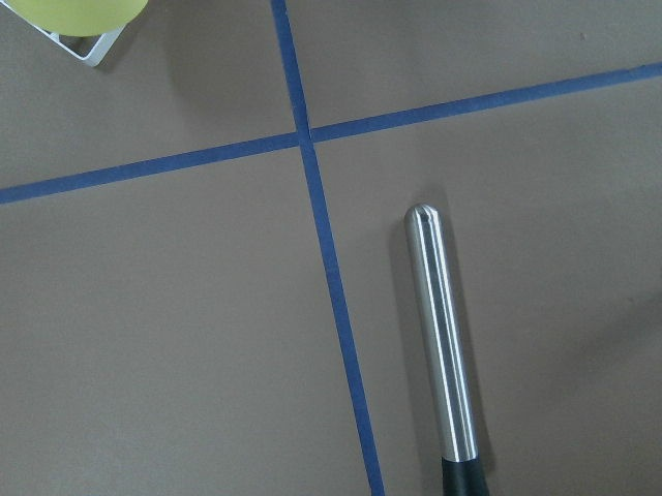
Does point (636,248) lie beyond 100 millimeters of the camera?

yes

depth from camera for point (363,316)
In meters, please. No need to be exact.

about 0.34 meters

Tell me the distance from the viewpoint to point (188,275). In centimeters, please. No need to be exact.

about 33 centimeters

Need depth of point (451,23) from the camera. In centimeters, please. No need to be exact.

about 33 centimeters

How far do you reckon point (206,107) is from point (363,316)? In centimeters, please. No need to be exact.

about 18 centimeters

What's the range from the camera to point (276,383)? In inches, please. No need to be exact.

about 13 inches

